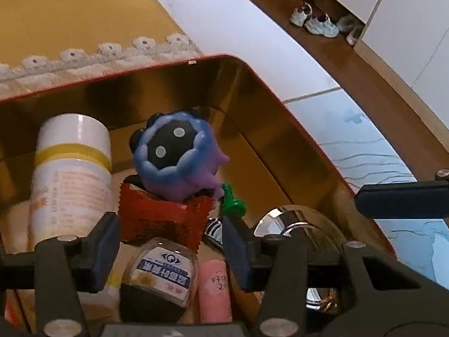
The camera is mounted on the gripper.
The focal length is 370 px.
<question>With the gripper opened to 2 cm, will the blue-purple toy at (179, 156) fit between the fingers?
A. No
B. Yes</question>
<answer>A</answer>
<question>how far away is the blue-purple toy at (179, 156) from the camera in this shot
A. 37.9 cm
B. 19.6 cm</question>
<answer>B</answer>
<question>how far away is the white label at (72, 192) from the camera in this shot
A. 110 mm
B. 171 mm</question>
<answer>B</answer>
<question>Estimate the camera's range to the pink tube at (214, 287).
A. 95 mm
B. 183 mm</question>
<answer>B</answer>
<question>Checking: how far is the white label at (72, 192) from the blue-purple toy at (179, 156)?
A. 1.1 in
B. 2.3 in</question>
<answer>B</answer>
